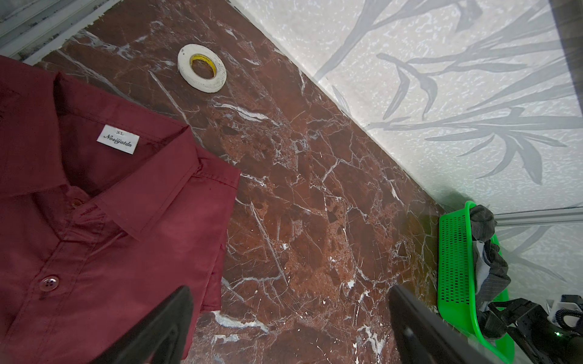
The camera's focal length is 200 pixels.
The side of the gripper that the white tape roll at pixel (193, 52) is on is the left.
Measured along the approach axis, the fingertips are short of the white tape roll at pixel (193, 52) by 316 mm.
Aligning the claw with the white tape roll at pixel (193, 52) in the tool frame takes 150 mm to the left and 114 mm up.
